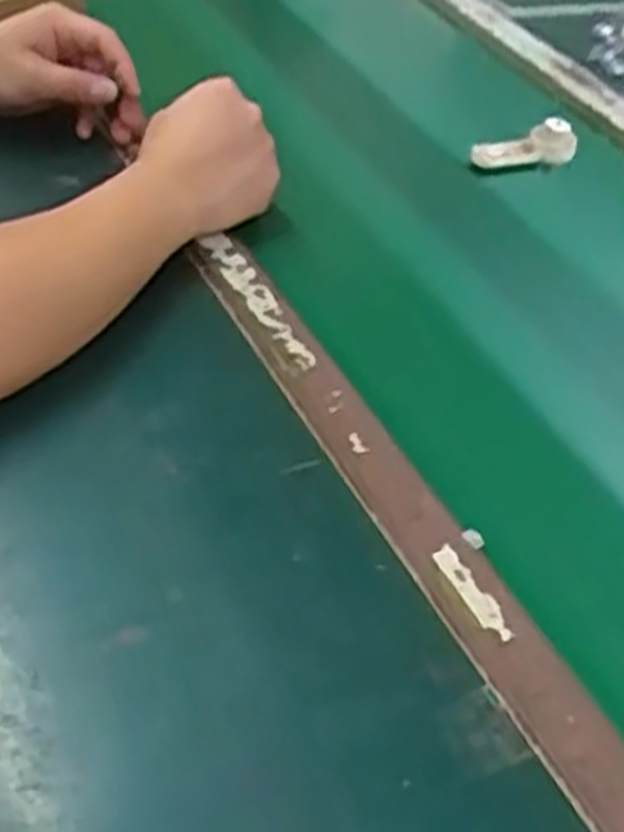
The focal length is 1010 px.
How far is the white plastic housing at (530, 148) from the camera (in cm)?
84.6
